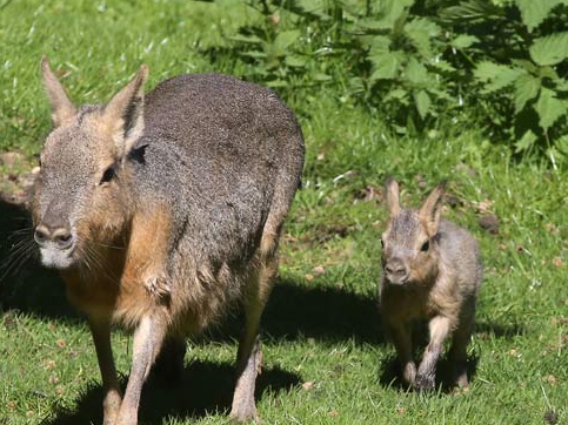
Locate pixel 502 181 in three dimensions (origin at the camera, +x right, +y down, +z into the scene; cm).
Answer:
(136, -19, 1723)

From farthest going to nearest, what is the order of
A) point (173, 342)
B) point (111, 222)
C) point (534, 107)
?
point (534, 107), point (173, 342), point (111, 222)

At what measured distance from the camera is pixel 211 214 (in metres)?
11.9

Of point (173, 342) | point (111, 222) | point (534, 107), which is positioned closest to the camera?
point (111, 222)

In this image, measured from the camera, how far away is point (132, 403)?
1101cm

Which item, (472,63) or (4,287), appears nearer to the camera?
(4,287)

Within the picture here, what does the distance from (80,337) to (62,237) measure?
390 centimetres

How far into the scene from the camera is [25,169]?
1683 centimetres

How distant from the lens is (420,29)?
1756 cm

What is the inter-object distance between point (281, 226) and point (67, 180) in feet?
10.6

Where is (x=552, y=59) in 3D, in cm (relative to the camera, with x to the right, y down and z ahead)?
(164, -94, 1691)

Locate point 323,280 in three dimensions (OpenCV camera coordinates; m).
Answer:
(0.23, 0.39, 15.76)

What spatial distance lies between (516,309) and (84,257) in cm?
523

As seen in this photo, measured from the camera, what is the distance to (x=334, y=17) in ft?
61.7

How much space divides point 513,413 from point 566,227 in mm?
4112

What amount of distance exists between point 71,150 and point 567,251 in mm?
6493

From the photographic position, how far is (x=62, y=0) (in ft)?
71.9

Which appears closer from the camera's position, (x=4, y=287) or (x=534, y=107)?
(x=4, y=287)

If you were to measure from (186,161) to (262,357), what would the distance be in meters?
2.35

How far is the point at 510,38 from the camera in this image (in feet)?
58.3

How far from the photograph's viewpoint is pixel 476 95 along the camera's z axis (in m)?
18.0

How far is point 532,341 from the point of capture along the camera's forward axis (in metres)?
14.3
